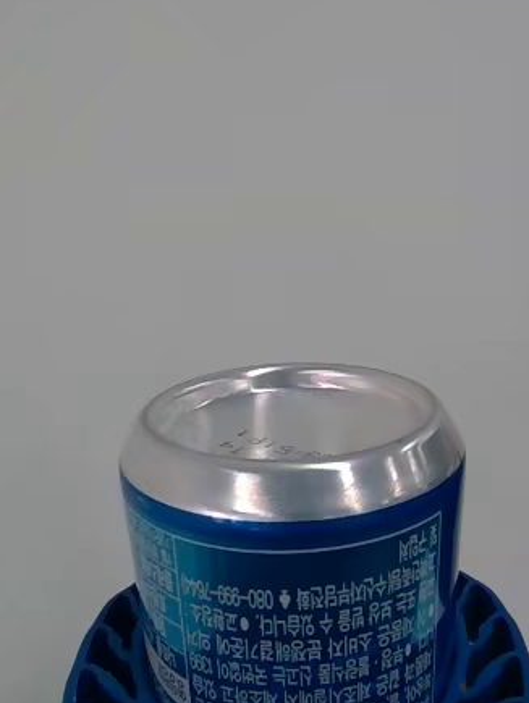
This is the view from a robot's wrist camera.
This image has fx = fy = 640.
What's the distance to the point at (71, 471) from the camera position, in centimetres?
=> 26.9 cm from the camera.
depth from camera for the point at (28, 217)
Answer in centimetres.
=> I'd estimate 24.8 cm.
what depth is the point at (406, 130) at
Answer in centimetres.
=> Around 33.9 cm.
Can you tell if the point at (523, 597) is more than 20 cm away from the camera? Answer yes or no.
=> Yes.
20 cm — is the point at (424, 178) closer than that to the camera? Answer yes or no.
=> No.
